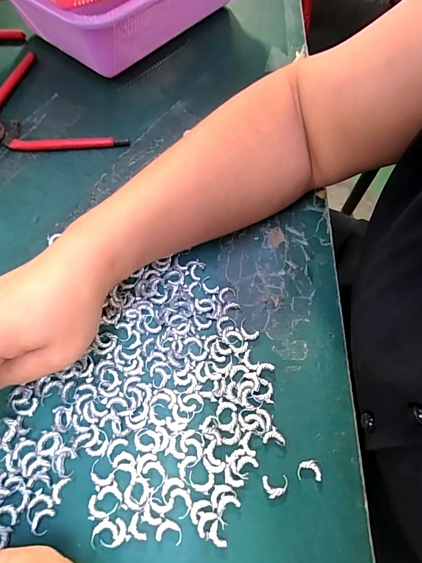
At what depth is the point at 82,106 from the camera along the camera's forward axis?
1.166ft

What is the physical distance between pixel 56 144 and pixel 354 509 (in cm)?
36.8

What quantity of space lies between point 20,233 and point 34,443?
0.545ft

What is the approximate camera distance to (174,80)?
0.386 m

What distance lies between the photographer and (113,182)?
1.044ft

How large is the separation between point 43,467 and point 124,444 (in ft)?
0.162

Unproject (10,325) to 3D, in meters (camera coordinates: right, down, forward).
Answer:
(-0.102, 0.022, 0.179)

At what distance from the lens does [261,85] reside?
26.1cm

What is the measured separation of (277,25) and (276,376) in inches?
16.96

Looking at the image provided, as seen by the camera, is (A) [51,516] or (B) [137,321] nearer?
(A) [51,516]

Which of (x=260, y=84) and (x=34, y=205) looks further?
(x=34, y=205)

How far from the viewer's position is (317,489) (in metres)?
0.215

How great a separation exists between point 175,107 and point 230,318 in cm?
23.8

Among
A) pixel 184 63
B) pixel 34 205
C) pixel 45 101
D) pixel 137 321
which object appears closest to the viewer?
pixel 137 321

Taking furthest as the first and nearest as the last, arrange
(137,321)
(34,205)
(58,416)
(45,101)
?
(45,101) > (34,205) > (137,321) > (58,416)

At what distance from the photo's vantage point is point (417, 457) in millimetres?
171

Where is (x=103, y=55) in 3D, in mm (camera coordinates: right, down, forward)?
(-107, -224, 349)

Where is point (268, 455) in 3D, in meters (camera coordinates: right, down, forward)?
(0.036, 0.110, 0.222)

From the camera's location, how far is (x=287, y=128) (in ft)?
0.828

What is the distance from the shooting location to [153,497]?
0.687 ft

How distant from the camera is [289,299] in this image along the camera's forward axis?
27.2 cm

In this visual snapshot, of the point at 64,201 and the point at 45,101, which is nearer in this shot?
the point at 64,201

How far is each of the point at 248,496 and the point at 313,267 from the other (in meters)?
0.170
